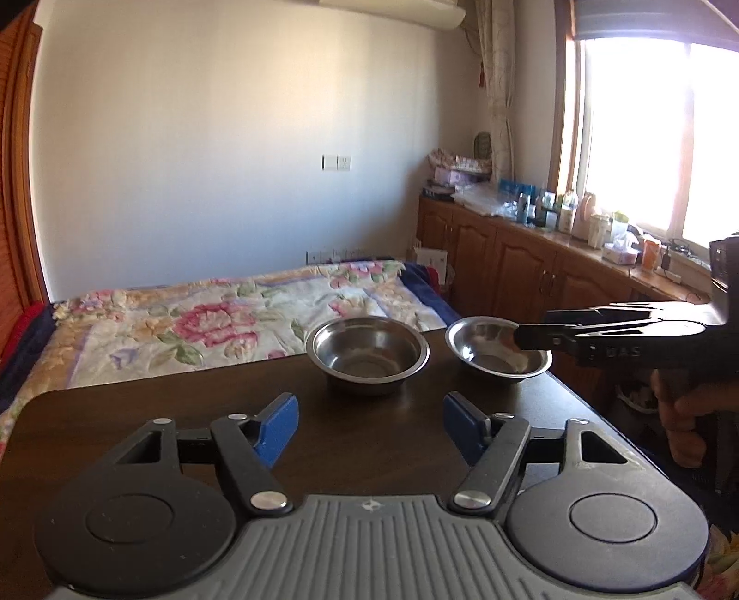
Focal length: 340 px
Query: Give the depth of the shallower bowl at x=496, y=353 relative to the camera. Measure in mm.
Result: Its depth is about 436 millimeters.
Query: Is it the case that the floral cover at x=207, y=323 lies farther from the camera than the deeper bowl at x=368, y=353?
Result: Yes.
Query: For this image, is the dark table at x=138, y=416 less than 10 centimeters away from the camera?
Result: No.
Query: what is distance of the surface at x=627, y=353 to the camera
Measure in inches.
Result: About 6.2 inches from the camera.
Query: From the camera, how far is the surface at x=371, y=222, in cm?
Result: Around 214.0 centimeters.
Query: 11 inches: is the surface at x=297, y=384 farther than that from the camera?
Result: Yes.
